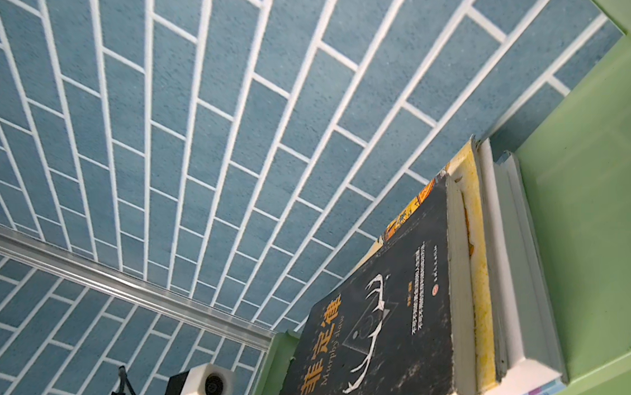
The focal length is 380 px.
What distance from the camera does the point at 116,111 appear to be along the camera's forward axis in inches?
18.27

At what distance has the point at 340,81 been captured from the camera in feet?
1.123

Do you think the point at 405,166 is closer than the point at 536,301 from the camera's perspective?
No

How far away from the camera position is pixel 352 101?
351 mm

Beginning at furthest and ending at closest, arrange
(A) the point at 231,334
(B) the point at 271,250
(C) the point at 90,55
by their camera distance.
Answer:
(A) the point at 231,334
(B) the point at 271,250
(C) the point at 90,55

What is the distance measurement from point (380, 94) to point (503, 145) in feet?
0.402

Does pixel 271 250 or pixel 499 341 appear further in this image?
pixel 271 250

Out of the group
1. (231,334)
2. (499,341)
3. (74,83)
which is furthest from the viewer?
(231,334)

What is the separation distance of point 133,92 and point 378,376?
35.9 centimetres

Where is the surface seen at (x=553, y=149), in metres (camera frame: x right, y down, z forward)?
(0.174, -0.034, 0.248)

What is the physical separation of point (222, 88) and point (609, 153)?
32.9cm

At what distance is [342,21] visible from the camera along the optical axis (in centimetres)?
30.4

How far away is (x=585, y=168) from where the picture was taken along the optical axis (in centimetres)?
20.8

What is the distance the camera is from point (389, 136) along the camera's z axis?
36.7cm

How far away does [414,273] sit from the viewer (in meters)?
0.238

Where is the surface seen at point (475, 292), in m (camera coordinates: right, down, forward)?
(0.090, 0.050, 0.196)

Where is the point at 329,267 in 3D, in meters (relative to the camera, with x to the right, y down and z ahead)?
(0.025, 0.100, 0.579)

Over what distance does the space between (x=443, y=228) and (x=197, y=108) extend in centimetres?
28.8

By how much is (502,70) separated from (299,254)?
14.95 inches

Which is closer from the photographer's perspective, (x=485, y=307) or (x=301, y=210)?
(x=485, y=307)

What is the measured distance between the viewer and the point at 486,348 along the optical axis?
0.169 metres

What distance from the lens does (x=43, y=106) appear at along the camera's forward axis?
0.497m

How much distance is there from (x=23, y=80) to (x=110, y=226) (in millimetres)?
248
